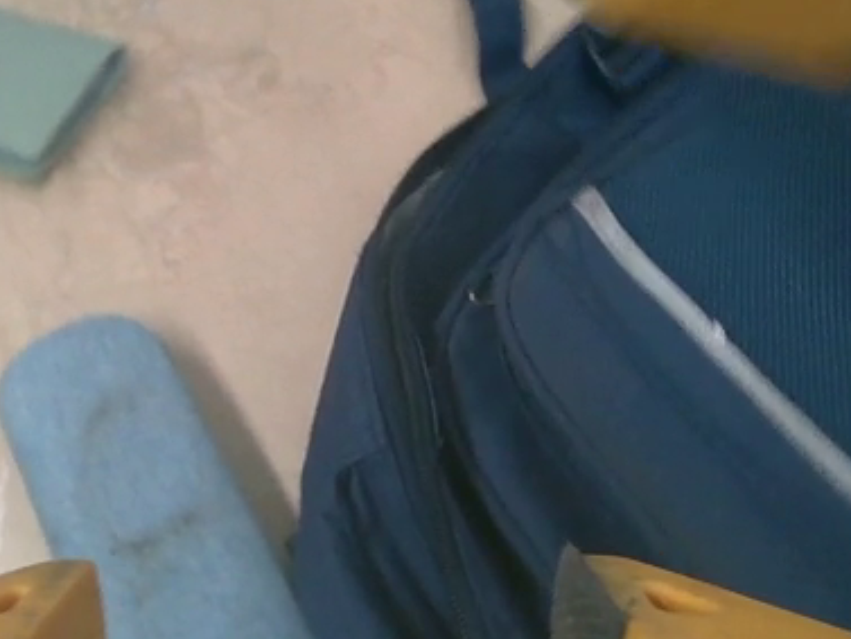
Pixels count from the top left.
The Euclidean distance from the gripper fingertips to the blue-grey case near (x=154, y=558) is 0.18 meters.
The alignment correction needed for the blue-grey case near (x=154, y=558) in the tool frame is 0.05 meters left and 0.12 meters down.
